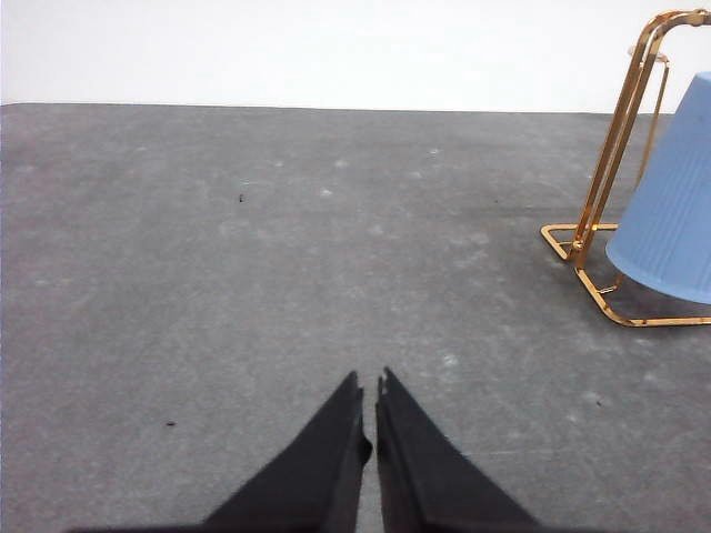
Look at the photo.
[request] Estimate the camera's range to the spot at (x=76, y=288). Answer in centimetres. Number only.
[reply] 33.7
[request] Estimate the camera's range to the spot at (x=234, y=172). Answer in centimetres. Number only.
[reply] 50.5
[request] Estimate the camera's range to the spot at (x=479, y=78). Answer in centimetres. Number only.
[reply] 69.1
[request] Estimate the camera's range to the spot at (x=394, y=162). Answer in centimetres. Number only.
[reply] 54.8
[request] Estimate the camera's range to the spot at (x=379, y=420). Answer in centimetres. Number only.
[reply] 10.4
